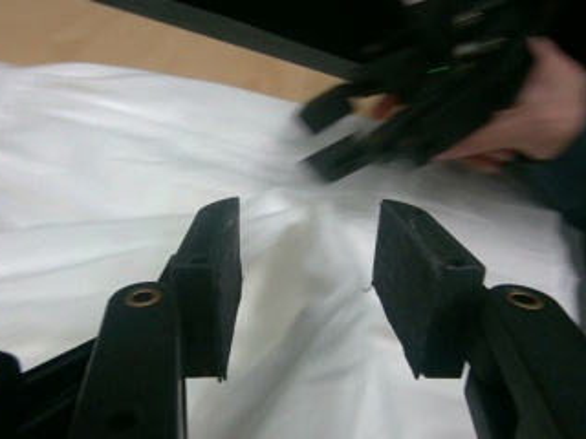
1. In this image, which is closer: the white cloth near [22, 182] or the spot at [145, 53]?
The white cloth near [22, 182]
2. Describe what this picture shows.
A black gripper with open jaws is over a wrinkled white cloth on a wooden surface, while a person's hand and another black gripper-like device appear blurred at the upper right.
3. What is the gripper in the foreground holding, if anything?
Nothing; its jaws are open.
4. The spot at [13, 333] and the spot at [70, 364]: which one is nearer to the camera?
The spot at [70, 364]
